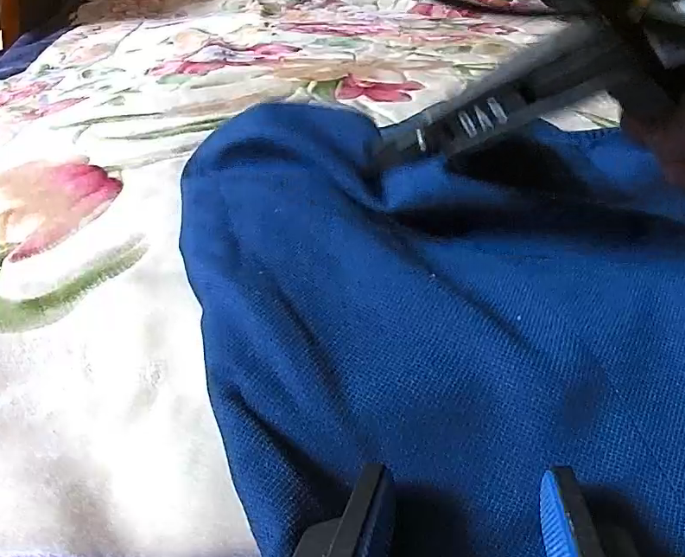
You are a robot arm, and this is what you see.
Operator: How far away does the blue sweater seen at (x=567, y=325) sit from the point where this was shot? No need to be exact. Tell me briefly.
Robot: 14 centimeters.
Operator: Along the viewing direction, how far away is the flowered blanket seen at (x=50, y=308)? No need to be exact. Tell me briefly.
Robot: It's roughly 21 centimeters from the lens.
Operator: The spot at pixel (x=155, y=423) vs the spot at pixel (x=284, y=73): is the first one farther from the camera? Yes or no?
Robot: no
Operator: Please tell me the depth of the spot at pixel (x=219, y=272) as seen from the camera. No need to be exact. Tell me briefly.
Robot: The spot at pixel (x=219, y=272) sits about 17 centimeters away.
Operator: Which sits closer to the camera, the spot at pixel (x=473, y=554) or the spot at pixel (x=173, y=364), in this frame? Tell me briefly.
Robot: The spot at pixel (x=473, y=554).
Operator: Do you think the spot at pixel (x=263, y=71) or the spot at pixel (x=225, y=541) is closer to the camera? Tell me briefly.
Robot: The spot at pixel (x=225, y=541) is closest.
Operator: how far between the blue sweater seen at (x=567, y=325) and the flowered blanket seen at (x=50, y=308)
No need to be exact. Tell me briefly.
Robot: About 21 centimeters apart.
